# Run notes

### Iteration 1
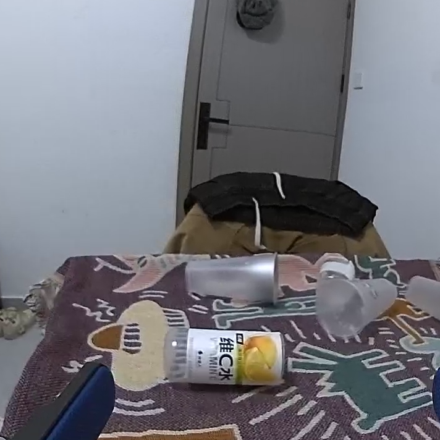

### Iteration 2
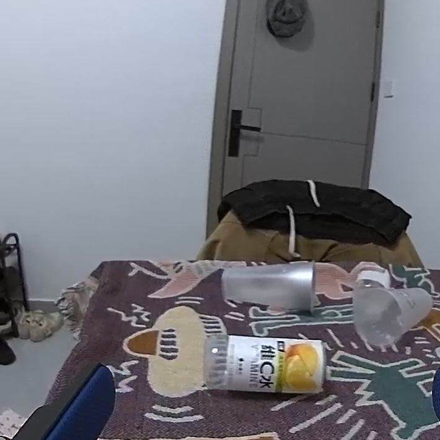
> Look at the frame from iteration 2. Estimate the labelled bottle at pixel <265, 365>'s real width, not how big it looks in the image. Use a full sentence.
Measured across, the labelled bottle at pixel <265, 365> comes to 0.06m.
